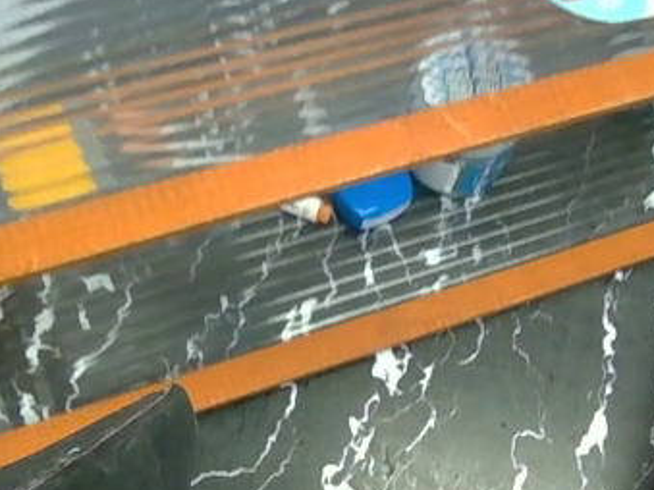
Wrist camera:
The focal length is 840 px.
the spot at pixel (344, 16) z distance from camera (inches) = 14.2
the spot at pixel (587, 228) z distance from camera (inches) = 19.4
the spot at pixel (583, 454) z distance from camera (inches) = 17.6
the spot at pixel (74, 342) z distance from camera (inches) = 18.0
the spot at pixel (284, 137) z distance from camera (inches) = 13.4
